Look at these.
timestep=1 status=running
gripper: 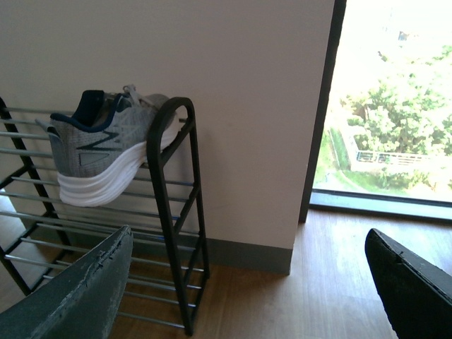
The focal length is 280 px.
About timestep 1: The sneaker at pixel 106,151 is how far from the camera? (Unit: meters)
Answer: 0.371 m from the camera.
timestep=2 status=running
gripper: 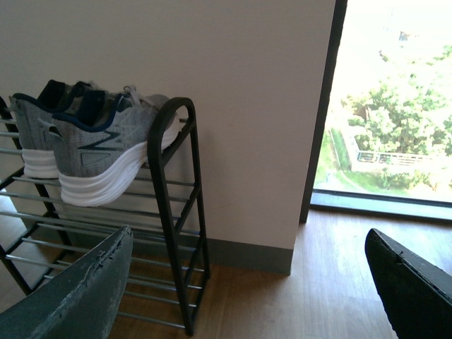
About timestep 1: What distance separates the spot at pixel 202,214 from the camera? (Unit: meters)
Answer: Close to 0.776 m.
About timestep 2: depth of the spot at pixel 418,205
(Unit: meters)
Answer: Depth: 1.138 m.
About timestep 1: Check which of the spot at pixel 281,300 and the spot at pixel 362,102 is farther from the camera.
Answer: That would be the spot at pixel 362,102.
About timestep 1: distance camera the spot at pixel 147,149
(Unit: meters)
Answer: It's about 0.371 m away.
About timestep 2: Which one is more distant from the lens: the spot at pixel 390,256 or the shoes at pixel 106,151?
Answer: The shoes at pixel 106,151 is deeper.
